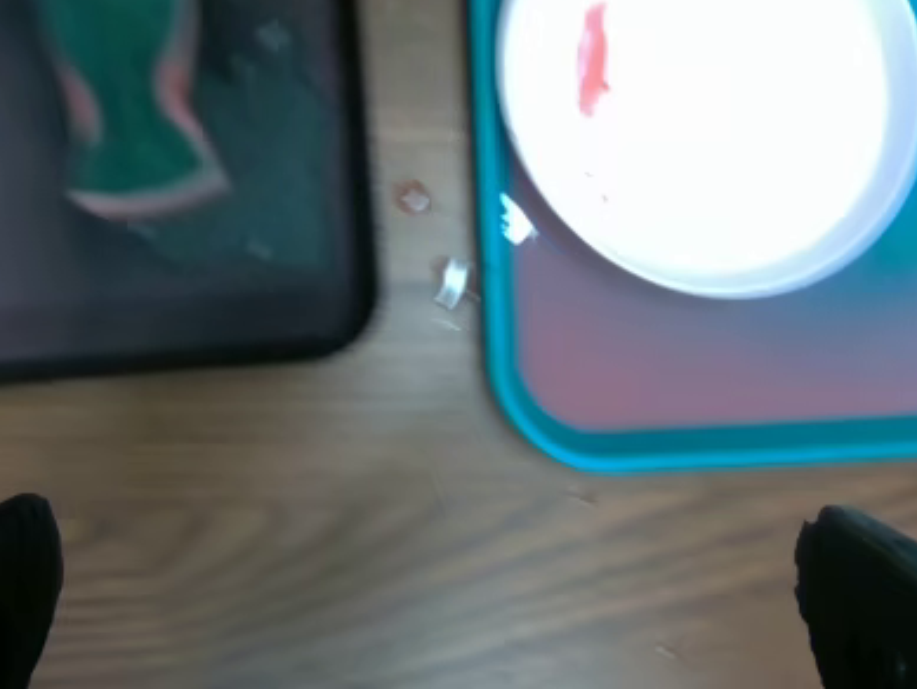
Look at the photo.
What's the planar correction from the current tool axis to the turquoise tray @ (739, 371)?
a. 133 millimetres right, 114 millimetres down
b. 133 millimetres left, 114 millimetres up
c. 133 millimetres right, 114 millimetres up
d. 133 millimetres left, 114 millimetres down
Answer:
a. 133 millimetres right, 114 millimetres down
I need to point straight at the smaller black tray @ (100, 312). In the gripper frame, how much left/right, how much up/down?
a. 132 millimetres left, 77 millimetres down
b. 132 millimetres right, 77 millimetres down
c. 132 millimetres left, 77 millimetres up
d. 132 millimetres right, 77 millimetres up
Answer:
a. 132 millimetres left, 77 millimetres down
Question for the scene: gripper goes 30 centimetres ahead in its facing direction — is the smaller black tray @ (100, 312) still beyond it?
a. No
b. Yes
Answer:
a. No
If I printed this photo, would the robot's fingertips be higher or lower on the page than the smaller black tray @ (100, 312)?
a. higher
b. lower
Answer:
b. lower
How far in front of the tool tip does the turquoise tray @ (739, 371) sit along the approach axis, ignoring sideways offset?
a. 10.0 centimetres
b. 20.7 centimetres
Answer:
b. 20.7 centimetres
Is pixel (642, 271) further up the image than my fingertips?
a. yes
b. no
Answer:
a. yes
